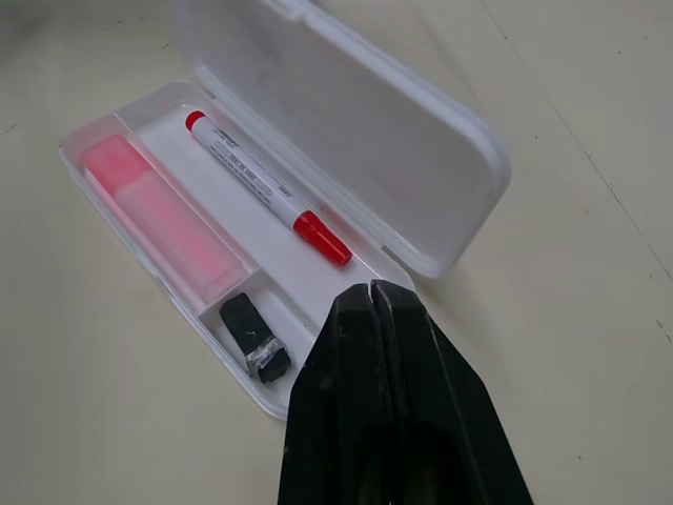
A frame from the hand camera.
[request] Judging by the image, how wide do you think the red marker at [279, 199] is?
[reply] 0.5 inches or so.
[request] Can I get the width of the small dark stick?
[reply] It's about 0.6 inches across.
[request] Planning a pinch grasp on the pink highlighter: how wide is it?
[reply] Looks like 1.2 inches.
[request] What is the depth value of the red marker at [279, 199]?
[reply] Approximately 8.5 inches.
